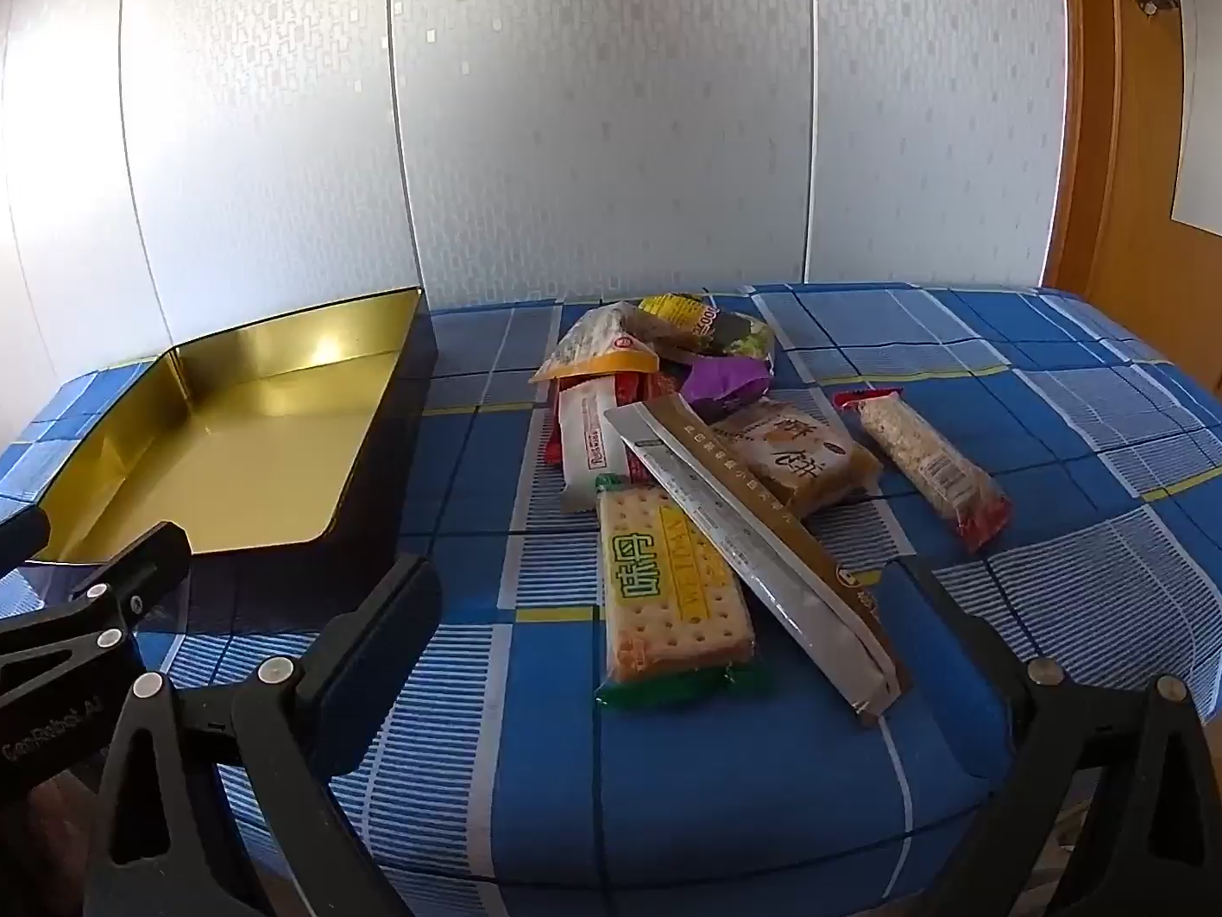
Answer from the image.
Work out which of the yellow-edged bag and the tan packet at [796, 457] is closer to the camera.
Should be the tan packet.
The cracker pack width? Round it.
5 cm wide.
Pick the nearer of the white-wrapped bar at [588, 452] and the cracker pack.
The cracker pack, it seems.
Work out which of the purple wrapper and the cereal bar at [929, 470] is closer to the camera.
The cereal bar.
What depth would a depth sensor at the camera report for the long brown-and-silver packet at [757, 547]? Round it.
It's about 19 cm away.
